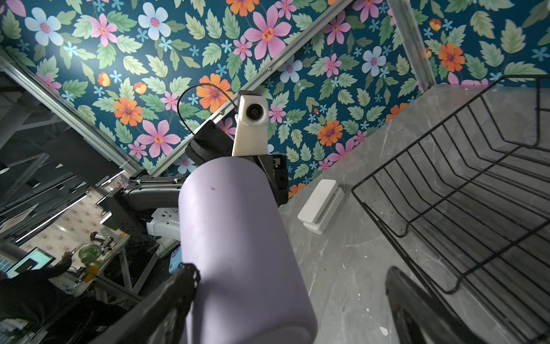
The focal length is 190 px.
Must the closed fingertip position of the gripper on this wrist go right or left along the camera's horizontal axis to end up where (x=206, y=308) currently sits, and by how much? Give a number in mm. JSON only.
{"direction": "left", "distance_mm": 37}

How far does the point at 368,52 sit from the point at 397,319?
76.9 centimetres

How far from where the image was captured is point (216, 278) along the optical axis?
0.310ft

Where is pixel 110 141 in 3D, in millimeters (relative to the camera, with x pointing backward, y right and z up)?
(-666, -618, 78)

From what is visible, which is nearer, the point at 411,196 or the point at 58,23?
the point at 411,196

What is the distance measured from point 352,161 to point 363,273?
0.358 metres

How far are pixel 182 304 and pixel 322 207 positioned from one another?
0.460 metres

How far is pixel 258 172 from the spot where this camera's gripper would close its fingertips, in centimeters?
9.3

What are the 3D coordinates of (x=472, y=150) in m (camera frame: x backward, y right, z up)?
(-0.414, 0.395, 0.032)

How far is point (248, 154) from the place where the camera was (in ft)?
0.858

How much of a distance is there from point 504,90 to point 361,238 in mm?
487

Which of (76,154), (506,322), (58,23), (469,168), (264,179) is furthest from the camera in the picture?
(76,154)

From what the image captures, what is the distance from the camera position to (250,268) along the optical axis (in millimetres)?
96

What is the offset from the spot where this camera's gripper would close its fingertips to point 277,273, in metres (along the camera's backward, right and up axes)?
(-0.003, -0.005, 0.000)

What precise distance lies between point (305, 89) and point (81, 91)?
0.733 m

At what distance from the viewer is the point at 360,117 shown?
757 mm

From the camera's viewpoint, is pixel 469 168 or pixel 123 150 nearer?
pixel 469 168

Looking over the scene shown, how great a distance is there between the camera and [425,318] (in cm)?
6.7

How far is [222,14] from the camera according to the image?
59.0 centimetres

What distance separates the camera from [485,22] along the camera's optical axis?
1.476 feet

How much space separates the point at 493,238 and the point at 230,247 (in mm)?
395

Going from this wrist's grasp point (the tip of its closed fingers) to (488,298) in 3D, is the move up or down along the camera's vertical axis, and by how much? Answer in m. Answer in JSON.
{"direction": "down", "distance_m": 0.114}

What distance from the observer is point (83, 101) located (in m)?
0.627

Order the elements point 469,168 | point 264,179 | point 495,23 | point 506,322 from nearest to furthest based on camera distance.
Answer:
point 264,179 < point 506,322 < point 469,168 < point 495,23

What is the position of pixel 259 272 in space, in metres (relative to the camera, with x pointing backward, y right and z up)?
(-0.095, -0.014, -0.050)

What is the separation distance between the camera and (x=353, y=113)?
0.748m

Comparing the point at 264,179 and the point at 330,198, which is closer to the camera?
the point at 264,179
